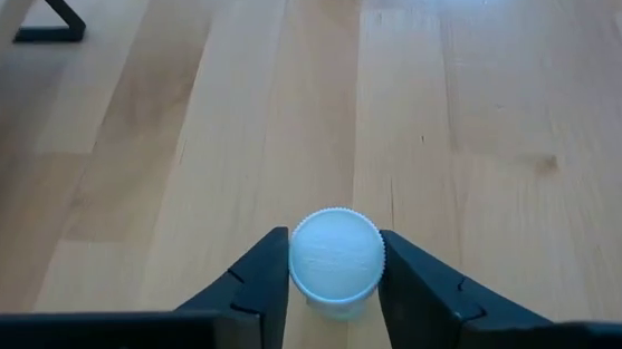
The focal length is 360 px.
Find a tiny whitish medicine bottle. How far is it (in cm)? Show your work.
Location: (335, 261)
Edge pixels: (307, 300), (364, 215)
Size in the image = sqrt((364 - 307)^2 + (300 - 215)^2) = 102 px
Real size: about 2.8 cm
Depth = focal length * real size / size in the image = 360 * 2.8 / 102 = 9.9 cm
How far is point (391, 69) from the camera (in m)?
0.200
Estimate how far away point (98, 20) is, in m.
0.240
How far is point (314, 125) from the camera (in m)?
0.189
